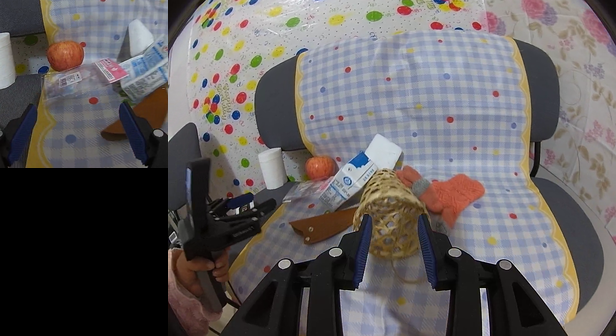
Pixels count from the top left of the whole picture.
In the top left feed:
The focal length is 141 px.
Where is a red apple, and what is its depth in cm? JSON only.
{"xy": [65, 55], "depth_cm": 28.8}
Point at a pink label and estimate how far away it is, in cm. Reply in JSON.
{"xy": [112, 70], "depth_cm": 23.7}
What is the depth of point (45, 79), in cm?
28.6
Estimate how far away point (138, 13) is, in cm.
30.1
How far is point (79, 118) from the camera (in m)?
0.205
